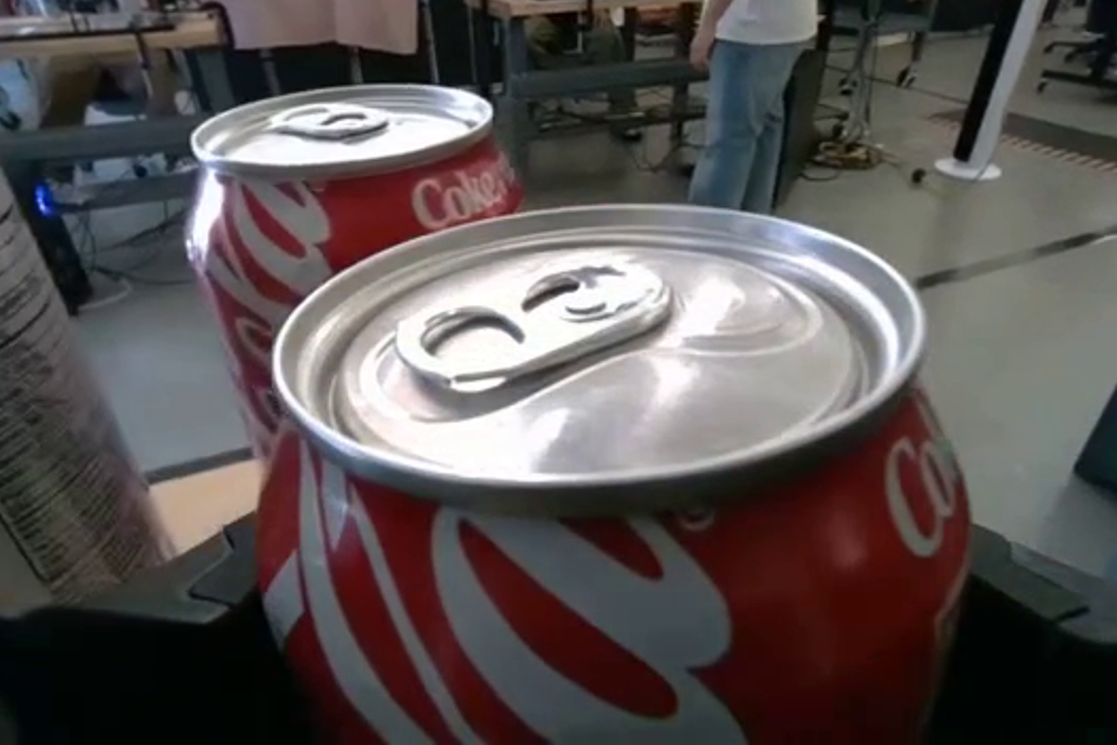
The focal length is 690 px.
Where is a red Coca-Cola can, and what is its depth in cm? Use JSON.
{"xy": [614, 514], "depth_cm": 5.1}
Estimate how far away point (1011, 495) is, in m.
1.628
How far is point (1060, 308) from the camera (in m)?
2.344
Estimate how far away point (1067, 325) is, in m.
2.254
